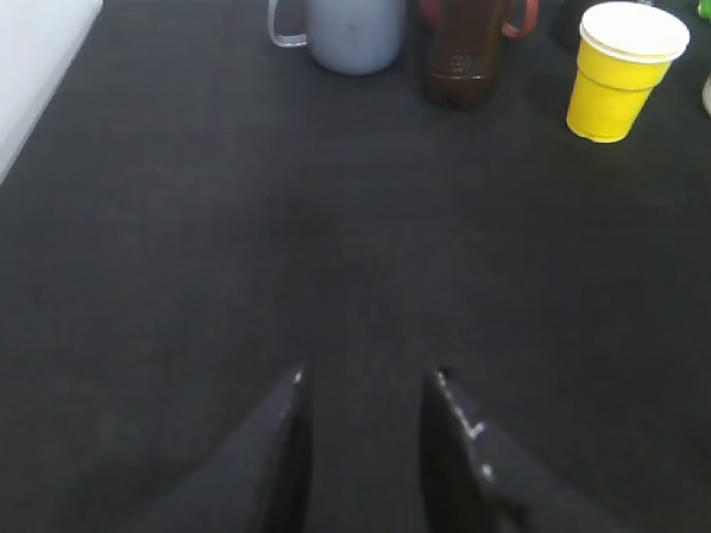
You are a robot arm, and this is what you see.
Taking depth into account, the surface at <673, 315> and the surface at <2, 108> are 50.2 cm apart.
When the surface at <561, 277> and the surface at <326, 35> are compared by camera distance, the farther is the surface at <326, 35>.
Comparing how far the surface at <2, 108> and the surface at <673, 315> are from the camera, the nearer is the surface at <673, 315>.
The camera sees the surface at <343, 226> at a depth of 39.1 cm.
The surface at <538, 54> lies at roughly 53.9 cm from the camera.
The straight-line distance between the surface at <325, 237> and the surface at <561, 277> is 15.1 cm.
